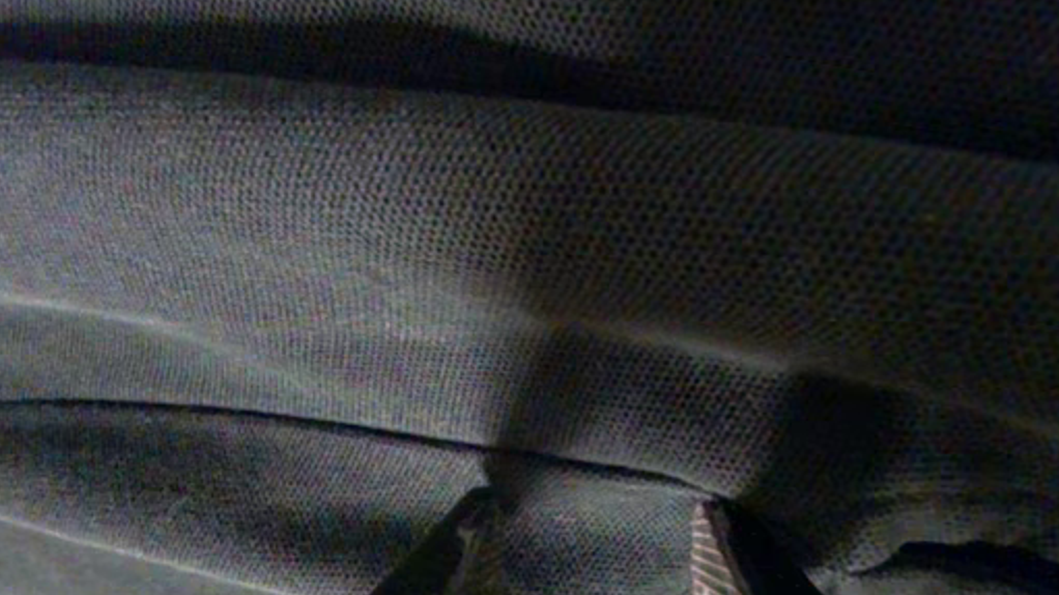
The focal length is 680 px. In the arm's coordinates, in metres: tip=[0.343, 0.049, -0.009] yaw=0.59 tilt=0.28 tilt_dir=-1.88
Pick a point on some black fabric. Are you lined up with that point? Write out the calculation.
Black fabric: at (786, 235)
Where the gripper would land: (601, 540)
Error right in the picture ≈ 0.018 m
Error up in the picture ≈ 0.053 m
Picture right, in the arm's axes = (cos(yaw), sin(yaw)) = (cos(0.59), sin(0.59)) = (0.831, 0.556)
Picture up, in the arm's axes = (-sin(yaw), cos(yaw)) = (-0.556, 0.831)
Move = error right * picture right + error up * picture up = 0.018 * (0.831, 0.556) + 0.053 * (-0.556, 0.831) = (-0.015, 0.054) m
New position = tip + move = (0.343, 0.049) + (-0.015, 0.054) = (0.328, 0.103) m
Length of the move = sqrt((-0.015)^2 + 0.054^2) = 0.056 m
Lined up (within 0.02 m)? 0.056 >= 0.02, so no
